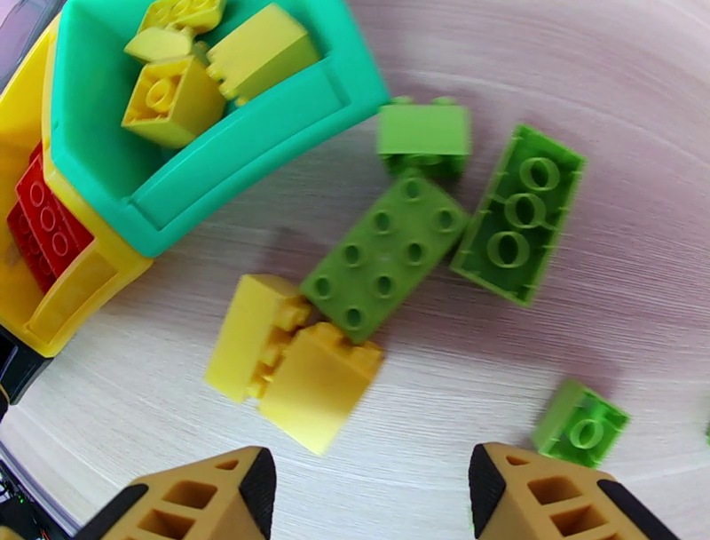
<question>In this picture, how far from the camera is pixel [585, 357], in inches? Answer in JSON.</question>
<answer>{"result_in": 5.5}</answer>
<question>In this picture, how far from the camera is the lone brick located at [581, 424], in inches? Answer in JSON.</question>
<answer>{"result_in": 4.8}</answer>
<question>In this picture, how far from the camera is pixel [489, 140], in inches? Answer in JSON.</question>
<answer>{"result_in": 5.8}</answer>
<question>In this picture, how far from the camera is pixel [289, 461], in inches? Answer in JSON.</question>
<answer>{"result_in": 6.5}</answer>
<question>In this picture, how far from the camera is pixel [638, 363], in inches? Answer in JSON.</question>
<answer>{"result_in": 5.3}</answer>
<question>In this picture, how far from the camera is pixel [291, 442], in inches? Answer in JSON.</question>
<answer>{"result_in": 6.5}</answer>
